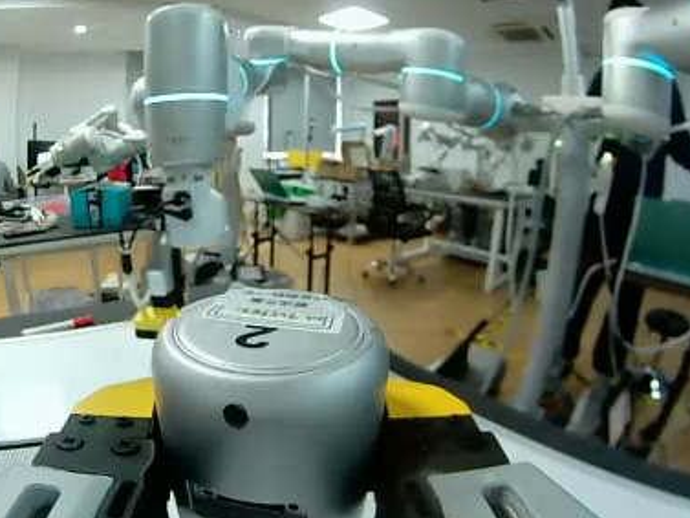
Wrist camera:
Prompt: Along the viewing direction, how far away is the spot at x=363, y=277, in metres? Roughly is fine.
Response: Looks like 3.30 m.

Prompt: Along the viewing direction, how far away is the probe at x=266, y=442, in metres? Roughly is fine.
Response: Looks like 0.06 m.

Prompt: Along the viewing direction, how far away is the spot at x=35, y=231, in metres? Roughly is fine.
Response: Looks like 1.17 m.

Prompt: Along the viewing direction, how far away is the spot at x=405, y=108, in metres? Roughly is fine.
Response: Looks like 0.71 m.

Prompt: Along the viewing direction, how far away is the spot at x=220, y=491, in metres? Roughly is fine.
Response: Looks like 0.07 m.

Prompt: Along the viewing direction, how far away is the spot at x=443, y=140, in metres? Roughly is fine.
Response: Looks like 3.60 m.

